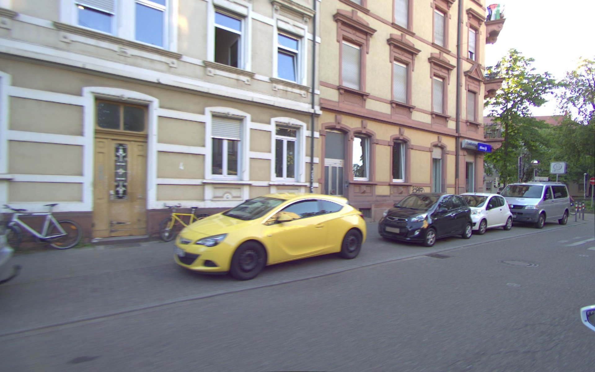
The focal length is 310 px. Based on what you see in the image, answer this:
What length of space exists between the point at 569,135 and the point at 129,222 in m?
31.4

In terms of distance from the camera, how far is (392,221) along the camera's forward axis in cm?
888

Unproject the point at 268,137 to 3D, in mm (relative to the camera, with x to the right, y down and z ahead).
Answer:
(-1115, -1720, 10816)

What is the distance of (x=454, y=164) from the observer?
17985mm

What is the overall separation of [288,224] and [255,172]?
496 cm

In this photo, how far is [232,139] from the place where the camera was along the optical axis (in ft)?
36.3

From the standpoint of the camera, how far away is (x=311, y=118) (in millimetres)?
11844

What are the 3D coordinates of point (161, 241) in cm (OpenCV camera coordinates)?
(-365, 136, 809)

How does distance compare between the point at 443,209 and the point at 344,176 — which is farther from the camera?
the point at 344,176

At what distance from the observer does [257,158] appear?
1062 cm

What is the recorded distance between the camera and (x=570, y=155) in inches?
1198

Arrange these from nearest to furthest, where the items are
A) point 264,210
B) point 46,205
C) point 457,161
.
point 264,210 < point 46,205 < point 457,161

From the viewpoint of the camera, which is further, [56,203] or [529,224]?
[529,224]

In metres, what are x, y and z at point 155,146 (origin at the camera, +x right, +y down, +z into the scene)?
(-4.10, -1.14, 8.68)

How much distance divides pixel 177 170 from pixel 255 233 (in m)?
4.79

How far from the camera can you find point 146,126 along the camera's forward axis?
862 centimetres

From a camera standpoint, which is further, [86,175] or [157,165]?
[157,165]

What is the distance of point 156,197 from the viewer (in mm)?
8721

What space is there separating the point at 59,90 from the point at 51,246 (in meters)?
3.63

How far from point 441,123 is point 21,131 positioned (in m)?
17.8

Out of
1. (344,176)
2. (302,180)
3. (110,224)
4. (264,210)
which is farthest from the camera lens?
(344,176)

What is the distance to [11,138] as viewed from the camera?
6946mm

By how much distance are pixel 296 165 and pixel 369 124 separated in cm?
438
